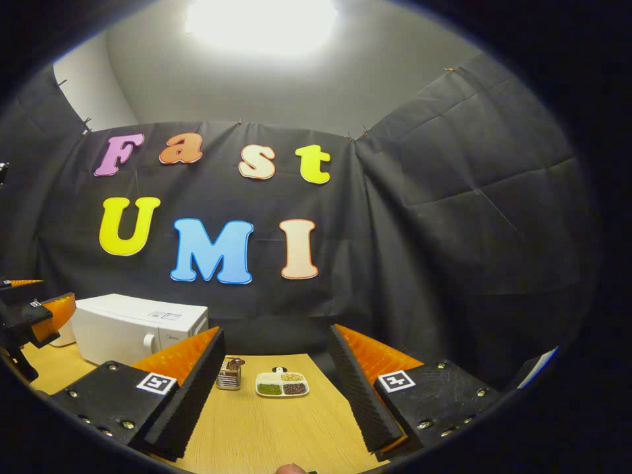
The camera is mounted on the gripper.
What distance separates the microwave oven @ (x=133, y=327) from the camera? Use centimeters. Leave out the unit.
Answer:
33.5
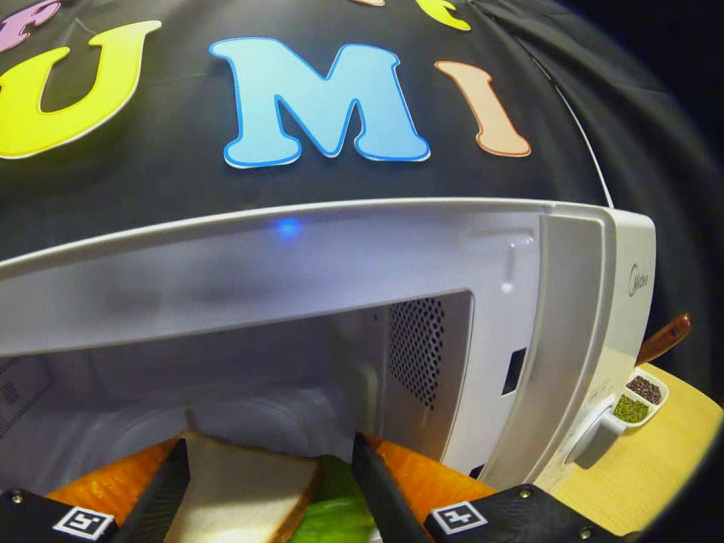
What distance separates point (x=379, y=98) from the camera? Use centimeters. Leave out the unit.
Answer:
50.0
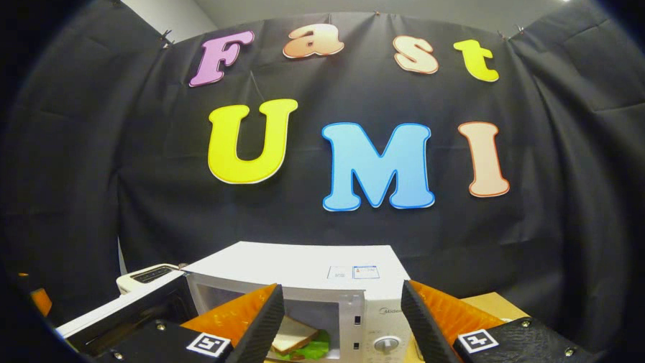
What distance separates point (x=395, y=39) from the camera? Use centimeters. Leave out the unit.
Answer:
75.5
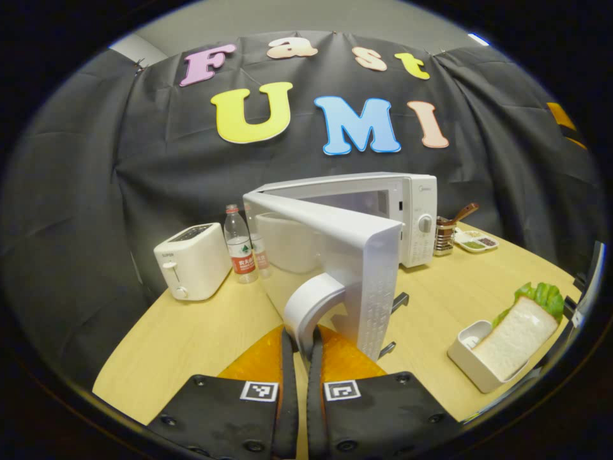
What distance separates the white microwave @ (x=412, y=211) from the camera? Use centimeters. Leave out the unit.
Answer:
43.0
